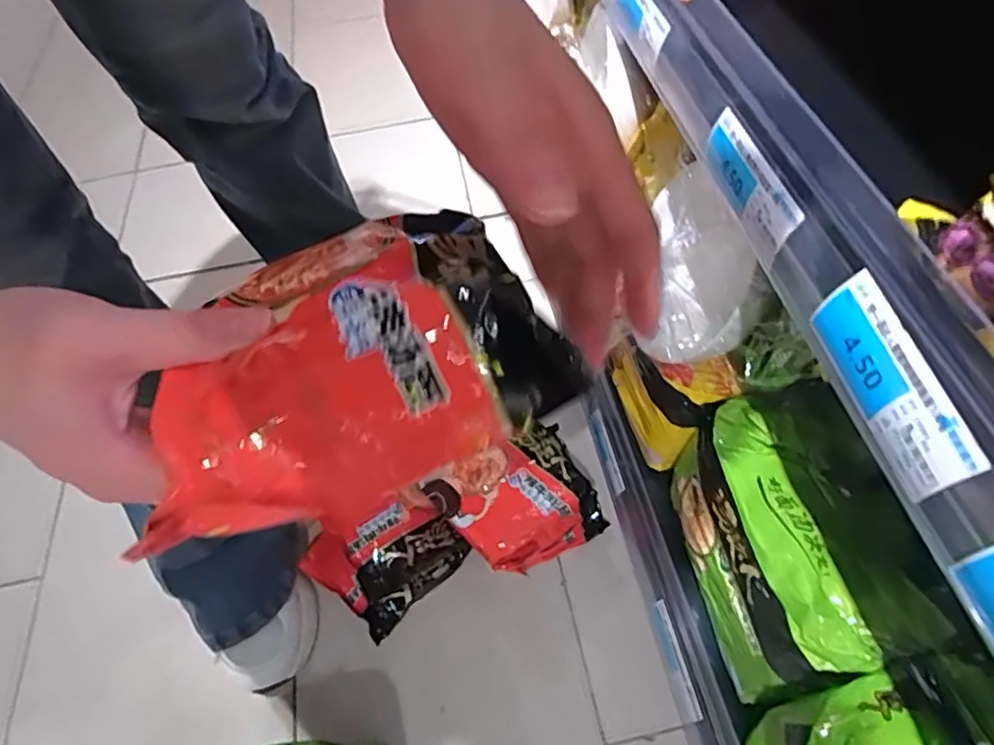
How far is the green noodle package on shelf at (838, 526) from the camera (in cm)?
45.2
